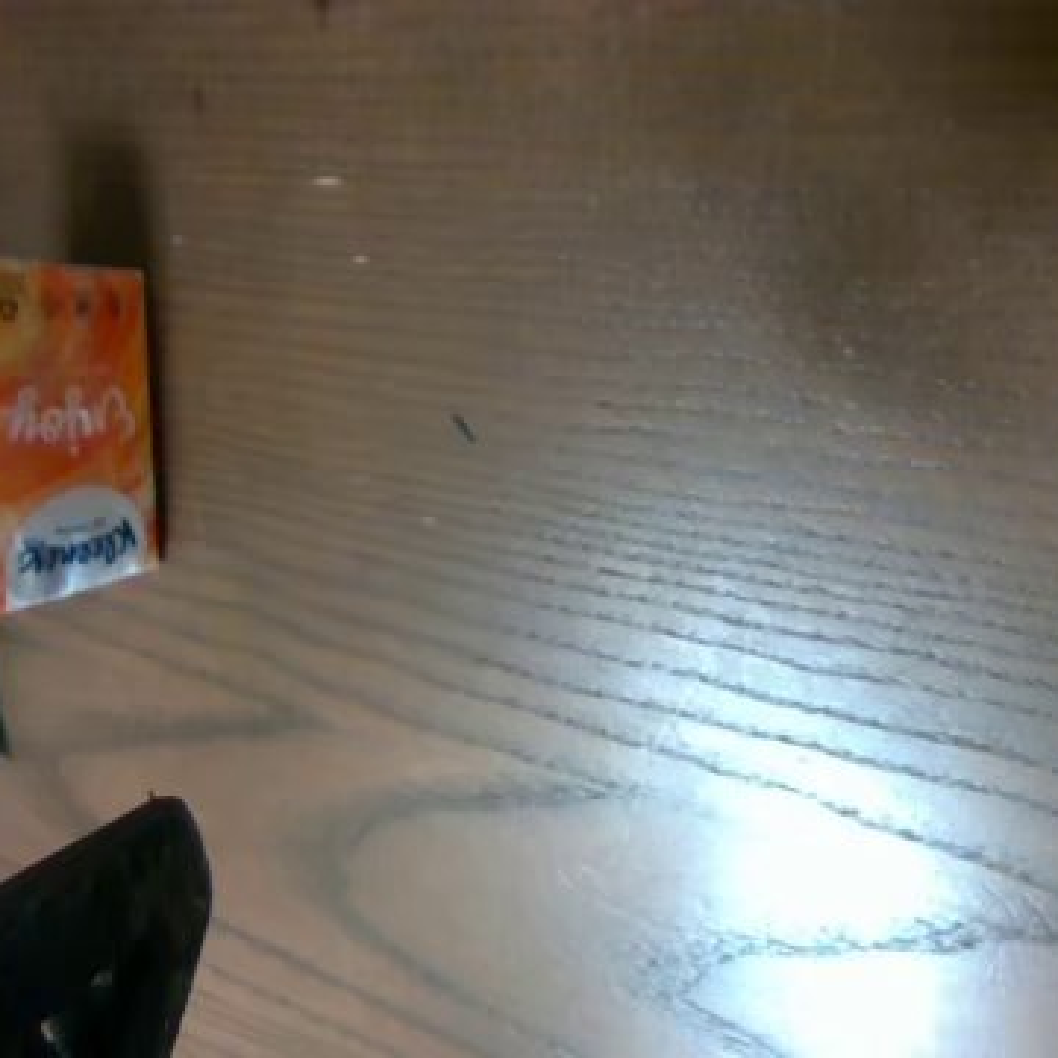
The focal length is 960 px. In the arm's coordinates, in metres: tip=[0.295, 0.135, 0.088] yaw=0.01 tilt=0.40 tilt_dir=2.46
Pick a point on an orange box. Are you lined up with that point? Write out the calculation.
Orange box: at (1, 342)
Spot straight below the gripper: (827, 616)
Offset right in the picture ≈ -0.164 m
Offset up in the picture ≈ 0.054 m
Picture right, in the arm's axes = (cos(yaw), sin(yaw)) = (cos(0.01), sin(0.01)) = (1.000, 0.010)
Picture up, in the arm's axes = (-sin(yaw), cos(yaw)) = (-0.010, 1.000)
Move = offset right × picture right + offset up × picture up = -0.164 × (1.000, 0.010) + 0.054 × (-0.010, 1.000) = (-0.165, 0.052) m
Goal = tip + move = (0.295, 0.135) + (-0.165, 0.052) = (0.130, 0.187) m
Distance to move = √((-0.165)² + 0.052²) = 0.173 m
Lined up (within 0.02 m)? 0.173 ≥ 0.02, so no
